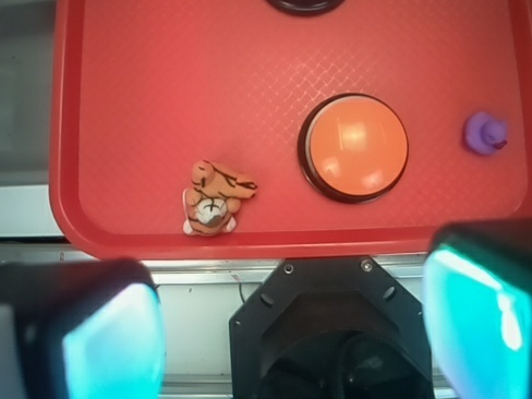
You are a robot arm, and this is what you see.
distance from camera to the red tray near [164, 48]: 303 millimeters.
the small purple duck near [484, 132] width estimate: 34 millimeters.
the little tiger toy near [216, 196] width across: 46 millimeters.
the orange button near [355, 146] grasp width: 80 millimeters.
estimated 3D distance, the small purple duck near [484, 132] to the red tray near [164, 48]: 277 millimeters.
